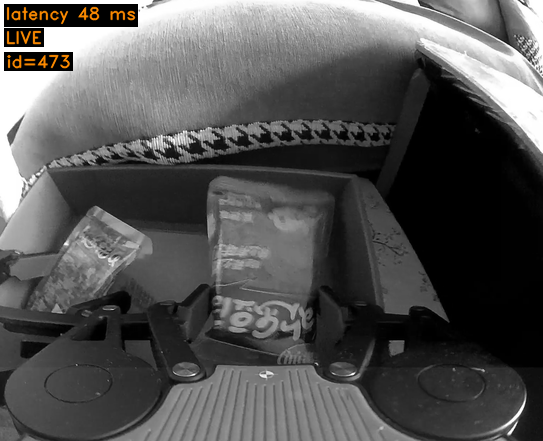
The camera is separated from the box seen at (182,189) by 20 centimetres.
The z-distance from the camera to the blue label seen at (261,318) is 12 centimetres.
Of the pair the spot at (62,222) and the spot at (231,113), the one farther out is the spot at (62,222).
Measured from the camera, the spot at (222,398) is 5 centimetres away.
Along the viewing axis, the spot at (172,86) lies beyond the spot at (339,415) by 12 centimetres.
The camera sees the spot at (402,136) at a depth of 22 centimetres.
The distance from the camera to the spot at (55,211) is 20 centimetres.
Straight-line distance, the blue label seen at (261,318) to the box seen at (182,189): 12 centimetres.
